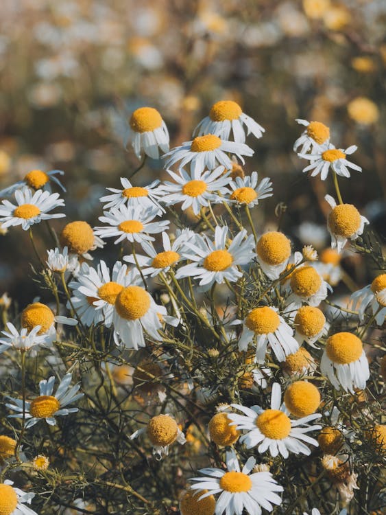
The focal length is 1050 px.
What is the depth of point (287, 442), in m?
0.402
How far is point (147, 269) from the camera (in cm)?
42.9
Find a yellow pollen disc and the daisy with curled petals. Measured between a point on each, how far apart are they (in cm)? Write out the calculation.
Yellow pollen disc: at (132, 303), depth ≈ 40.1 cm
Daisy with curled petals: at (274, 428), depth ≈ 40.2 cm
Offset in the image plane ≈ 7.2 cm
Depth offset = 40.2 - 40.1 = 0.1 cm
Distance = √(offset in the image plane² + depth offset²) = √(7.2² + 0.1²) = 7.2 cm
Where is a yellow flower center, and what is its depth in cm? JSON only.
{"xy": [302, 398], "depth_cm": 39.4}
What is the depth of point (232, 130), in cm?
49.4
